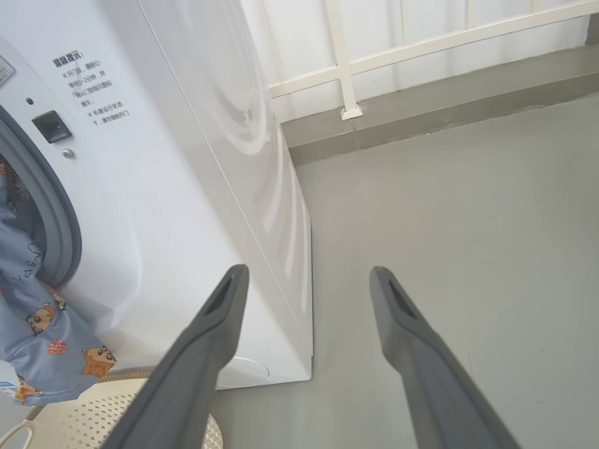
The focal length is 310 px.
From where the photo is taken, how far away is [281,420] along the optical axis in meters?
0.43

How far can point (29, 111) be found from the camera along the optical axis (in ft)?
0.73

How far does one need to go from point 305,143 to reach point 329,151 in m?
0.08

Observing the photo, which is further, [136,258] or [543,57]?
[543,57]

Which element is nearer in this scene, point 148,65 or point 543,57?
point 148,65

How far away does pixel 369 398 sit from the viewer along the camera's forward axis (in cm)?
41.5

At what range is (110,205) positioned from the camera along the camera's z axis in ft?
0.89

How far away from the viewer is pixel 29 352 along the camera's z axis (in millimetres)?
312

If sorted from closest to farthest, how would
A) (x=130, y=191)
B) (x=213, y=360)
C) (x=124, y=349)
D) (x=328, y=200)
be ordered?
(x=213, y=360), (x=130, y=191), (x=124, y=349), (x=328, y=200)

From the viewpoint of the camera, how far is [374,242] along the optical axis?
2.135 feet

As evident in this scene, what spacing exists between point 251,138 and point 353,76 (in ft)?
2.50

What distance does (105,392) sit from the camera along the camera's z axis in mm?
438

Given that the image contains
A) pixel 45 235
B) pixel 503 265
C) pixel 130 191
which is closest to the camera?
pixel 130 191

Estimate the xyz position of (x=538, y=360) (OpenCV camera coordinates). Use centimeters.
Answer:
(31.1, 17.8, 38.4)

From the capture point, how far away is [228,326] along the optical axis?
0.08 metres

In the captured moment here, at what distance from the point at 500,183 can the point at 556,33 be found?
68.4 cm

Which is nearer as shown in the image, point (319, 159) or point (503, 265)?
point (503, 265)

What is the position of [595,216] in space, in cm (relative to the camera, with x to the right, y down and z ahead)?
(53.4, -1.4, 52.7)

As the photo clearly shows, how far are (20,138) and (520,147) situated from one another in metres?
0.95

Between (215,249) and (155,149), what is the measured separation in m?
0.10

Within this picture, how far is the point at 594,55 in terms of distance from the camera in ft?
2.88

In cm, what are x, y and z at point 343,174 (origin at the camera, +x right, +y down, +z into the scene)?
(13.3, -14.6, 90.5)

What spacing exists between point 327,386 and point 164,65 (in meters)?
0.44
